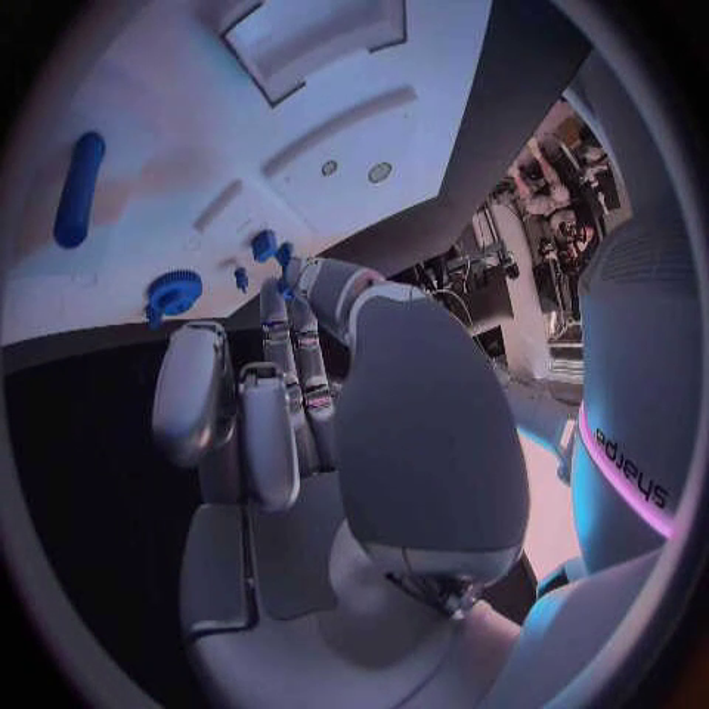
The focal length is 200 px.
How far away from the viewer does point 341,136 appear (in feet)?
0.336

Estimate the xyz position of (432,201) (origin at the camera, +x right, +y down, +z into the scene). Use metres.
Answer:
(0.119, -0.178, 0.244)

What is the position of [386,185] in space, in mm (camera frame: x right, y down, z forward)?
(37, -138, 175)

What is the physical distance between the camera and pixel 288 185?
12.8cm

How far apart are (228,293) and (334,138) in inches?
8.91

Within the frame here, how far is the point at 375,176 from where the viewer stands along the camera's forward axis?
0.507 feet

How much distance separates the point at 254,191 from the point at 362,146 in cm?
8.4

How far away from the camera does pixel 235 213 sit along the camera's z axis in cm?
12.8

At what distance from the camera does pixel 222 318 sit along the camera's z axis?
0.328m

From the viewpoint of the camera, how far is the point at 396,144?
0.409ft

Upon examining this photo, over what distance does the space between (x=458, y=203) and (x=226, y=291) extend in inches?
15.12

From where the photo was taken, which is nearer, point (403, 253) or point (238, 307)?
point (238, 307)

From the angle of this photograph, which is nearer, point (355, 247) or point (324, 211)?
point (324, 211)

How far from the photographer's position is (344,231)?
0.239 meters

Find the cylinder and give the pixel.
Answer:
[79,191]

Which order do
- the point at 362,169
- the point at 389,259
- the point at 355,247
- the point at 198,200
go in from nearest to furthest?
the point at 198,200, the point at 362,169, the point at 355,247, the point at 389,259

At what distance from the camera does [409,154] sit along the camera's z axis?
0.141 metres

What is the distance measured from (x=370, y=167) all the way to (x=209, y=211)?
13.2 centimetres
